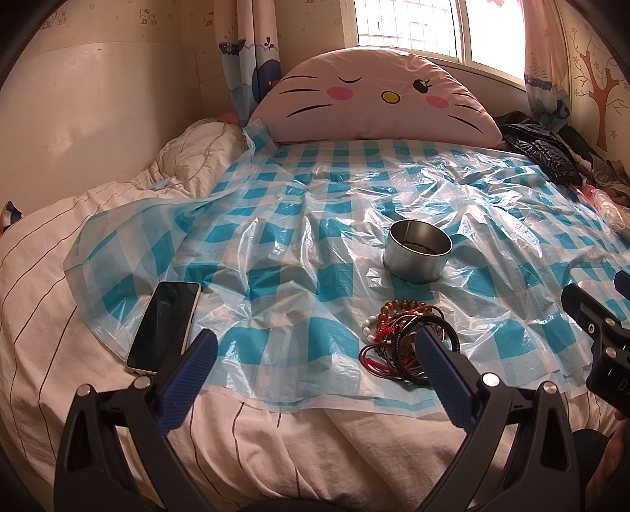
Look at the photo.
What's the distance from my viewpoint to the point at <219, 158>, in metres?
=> About 0.662 metres.
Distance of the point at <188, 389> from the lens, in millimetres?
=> Close to 72 millimetres.
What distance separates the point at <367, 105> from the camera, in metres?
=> I'd say 0.770 metres.
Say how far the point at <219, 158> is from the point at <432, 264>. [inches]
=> It's about 26.4 inches.
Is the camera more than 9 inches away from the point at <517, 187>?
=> Yes
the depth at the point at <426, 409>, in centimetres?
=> Around 16.0 centimetres.
